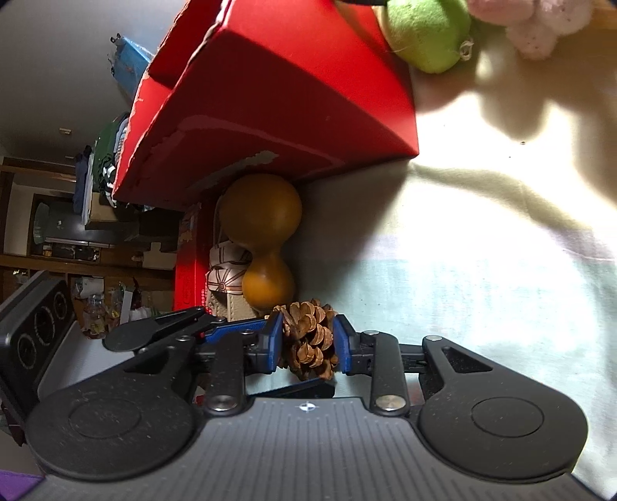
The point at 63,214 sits 217.2 cm from the camera.
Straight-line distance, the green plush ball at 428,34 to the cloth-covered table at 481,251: 11.5 cm.
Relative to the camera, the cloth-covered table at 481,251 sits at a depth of 12.4 cm.
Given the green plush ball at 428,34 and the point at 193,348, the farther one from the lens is the green plush ball at 428,34.
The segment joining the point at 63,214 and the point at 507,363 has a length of 340.4 cm.
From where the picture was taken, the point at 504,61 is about 11.0 cm away.
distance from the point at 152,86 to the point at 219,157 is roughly 25.6 cm
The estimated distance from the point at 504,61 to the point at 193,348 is 20.9 cm.
